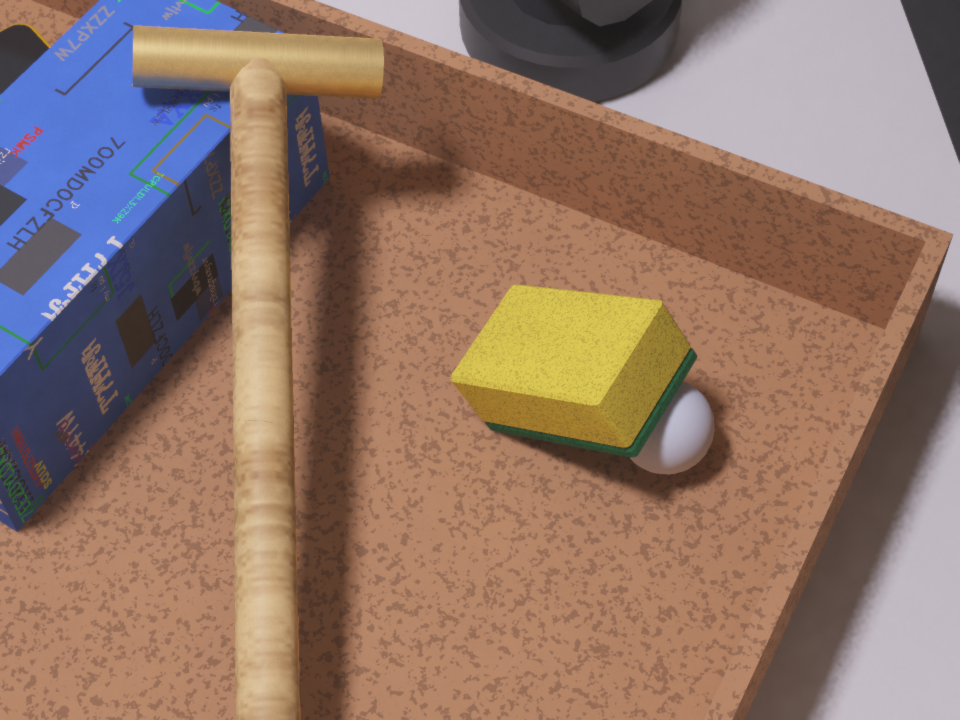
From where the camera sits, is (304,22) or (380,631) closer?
(380,631)

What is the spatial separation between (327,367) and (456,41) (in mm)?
219

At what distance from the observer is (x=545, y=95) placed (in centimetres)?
81.0

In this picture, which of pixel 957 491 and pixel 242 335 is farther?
pixel 957 491

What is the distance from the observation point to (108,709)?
2.372ft

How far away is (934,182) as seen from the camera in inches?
34.35

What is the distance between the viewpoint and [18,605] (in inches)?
29.53

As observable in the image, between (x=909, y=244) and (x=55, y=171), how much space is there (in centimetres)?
37.8

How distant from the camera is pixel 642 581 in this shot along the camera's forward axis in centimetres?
75.0

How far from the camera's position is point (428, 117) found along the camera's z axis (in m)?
0.86

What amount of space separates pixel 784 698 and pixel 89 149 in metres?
0.38

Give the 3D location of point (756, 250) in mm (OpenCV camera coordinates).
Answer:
(131, -52, 820)

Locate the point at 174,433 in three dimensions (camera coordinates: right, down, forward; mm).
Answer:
(-141, 34, 796)

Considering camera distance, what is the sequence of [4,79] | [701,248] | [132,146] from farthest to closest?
[4,79] > [701,248] > [132,146]

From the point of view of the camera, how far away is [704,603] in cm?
74.4

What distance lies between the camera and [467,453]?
2.583ft

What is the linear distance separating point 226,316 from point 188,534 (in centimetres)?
11.8
